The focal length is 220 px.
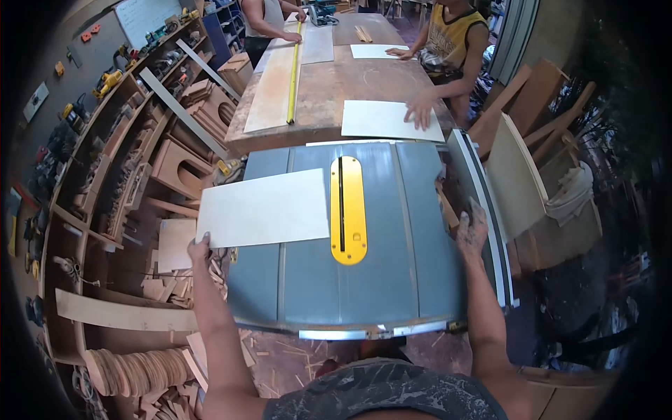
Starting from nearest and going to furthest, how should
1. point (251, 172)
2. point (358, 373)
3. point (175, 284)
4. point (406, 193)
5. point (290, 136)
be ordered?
point (358, 373) < point (406, 193) < point (251, 172) < point (290, 136) < point (175, 284)

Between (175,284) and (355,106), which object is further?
(175,284)

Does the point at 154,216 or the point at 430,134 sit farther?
the point at 154,216

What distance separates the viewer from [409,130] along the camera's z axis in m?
0.73

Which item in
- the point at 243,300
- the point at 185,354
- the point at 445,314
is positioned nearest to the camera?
the point at 445,314

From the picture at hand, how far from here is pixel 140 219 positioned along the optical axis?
1.16 meters

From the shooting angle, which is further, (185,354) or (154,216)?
(154,216)

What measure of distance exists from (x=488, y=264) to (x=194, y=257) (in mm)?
795

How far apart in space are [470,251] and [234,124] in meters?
0.99

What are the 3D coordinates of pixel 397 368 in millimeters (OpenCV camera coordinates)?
(107, 278, 293)

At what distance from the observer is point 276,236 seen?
23.11 inches

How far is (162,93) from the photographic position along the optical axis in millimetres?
1100

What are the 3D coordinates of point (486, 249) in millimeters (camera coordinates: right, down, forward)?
(388, 105, 453)

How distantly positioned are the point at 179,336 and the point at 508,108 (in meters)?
3.17

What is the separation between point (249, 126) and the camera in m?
0.81

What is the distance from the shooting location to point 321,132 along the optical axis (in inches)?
30.42

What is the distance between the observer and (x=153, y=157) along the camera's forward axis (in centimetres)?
122.2

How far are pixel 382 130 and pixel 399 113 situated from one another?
0.446 feet

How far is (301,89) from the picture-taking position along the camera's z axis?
0.91 meters

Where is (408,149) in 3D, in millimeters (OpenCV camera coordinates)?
(249, -209, 695)

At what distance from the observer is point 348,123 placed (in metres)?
0.77

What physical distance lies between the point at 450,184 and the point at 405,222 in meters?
0.72

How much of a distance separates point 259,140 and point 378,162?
482 millimetres
